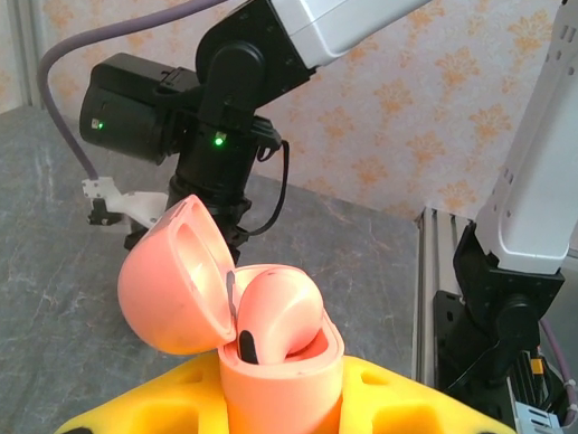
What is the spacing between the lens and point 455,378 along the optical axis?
423 millimetres

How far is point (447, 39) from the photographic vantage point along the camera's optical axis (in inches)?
23.62

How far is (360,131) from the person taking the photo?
689 mm

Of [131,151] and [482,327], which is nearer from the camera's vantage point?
[131,151]

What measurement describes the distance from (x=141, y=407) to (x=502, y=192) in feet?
1.149

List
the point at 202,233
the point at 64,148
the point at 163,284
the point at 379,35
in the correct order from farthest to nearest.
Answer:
1. the point at 64,148
2. the point at 379,35
3. the point at 202,233
4. the point at 163,284

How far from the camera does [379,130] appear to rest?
681 millimetres

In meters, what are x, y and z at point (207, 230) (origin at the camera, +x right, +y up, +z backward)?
(-0.017, -0.003, -0.091)

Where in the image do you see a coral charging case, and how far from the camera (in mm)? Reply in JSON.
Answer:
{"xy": [283, 425], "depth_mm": 66}

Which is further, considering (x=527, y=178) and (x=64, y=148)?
(x=64, y=148)

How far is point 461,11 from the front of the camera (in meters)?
0.582

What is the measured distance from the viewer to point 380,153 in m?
0.699

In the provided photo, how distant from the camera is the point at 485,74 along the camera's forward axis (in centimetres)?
60.9

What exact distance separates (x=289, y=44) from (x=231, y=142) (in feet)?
0.268

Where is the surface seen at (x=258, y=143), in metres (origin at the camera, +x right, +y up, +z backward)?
(-0.022, 0.054, -0.323)

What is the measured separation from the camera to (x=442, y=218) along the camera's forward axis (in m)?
0.700

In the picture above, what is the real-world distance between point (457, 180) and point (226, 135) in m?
0.488
